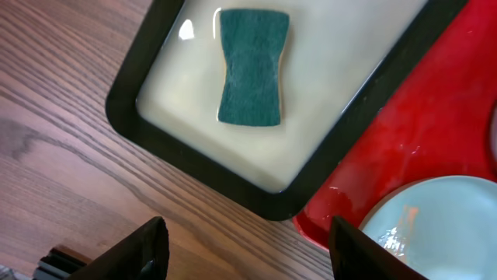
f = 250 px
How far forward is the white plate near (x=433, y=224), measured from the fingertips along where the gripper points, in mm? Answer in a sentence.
Counting only the direction the gripper points, the white plate near (x=433, y=224) is ahead of the jaw tips by 125 mm.

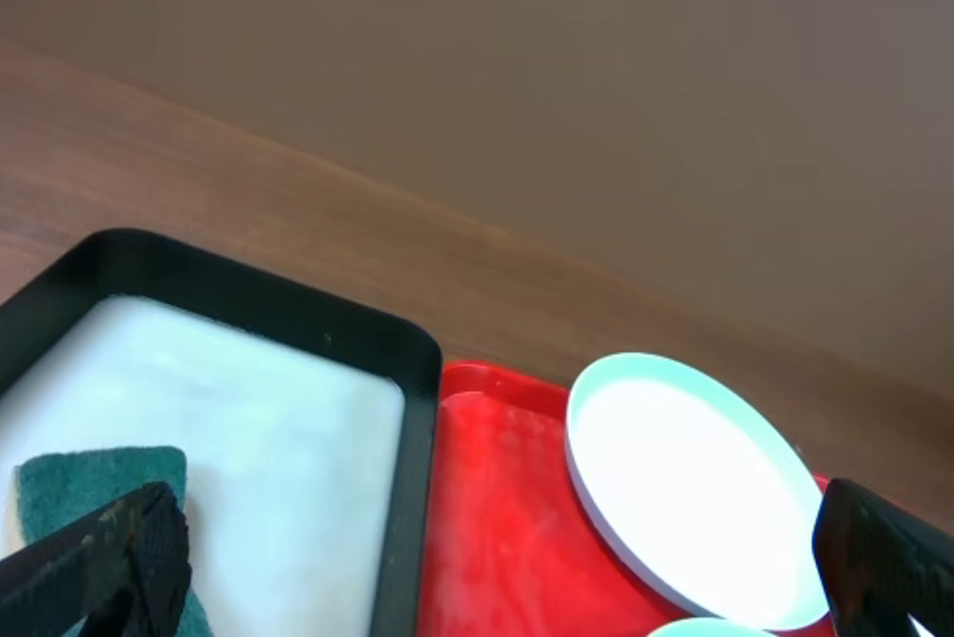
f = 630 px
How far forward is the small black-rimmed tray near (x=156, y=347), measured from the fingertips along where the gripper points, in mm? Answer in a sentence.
Counting only the direction the gripper points, the small black-rimmed tray near (x=156, y=347) is ahead of the jaw tips by 203 mm.

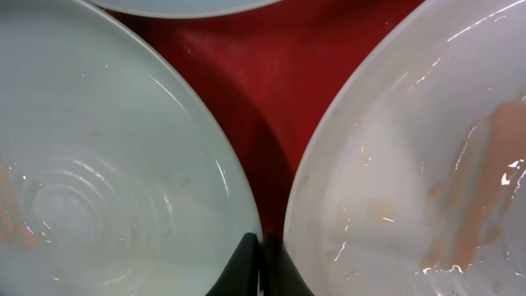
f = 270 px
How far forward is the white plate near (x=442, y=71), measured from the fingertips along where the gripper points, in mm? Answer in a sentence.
Counting only the direction the gripper points, the white plate near (x=442, y=71) is ahead of the jaw tips by 14 mm.

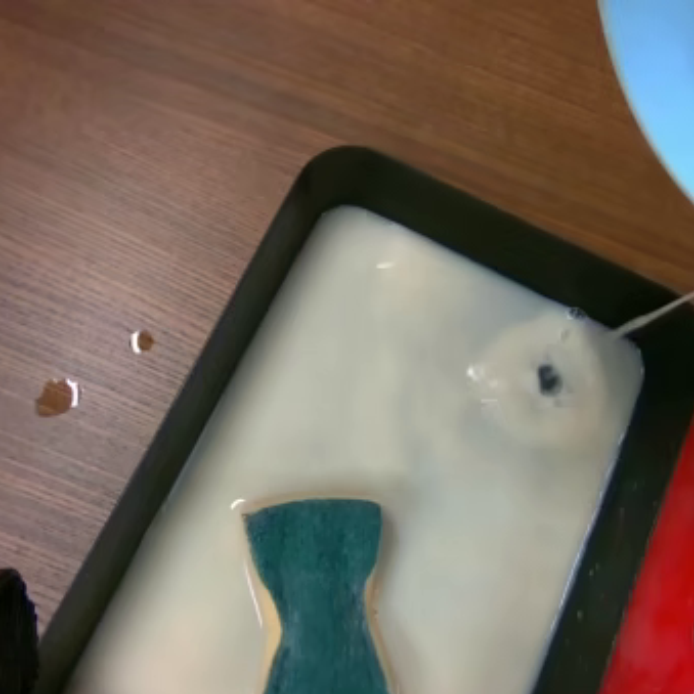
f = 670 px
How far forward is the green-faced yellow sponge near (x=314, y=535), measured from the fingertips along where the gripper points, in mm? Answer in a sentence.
Counting only the direction the gripper points, the green-faced yellow sponge near (x=314, y=535) is ahead of the jaw tips by 128 mm.

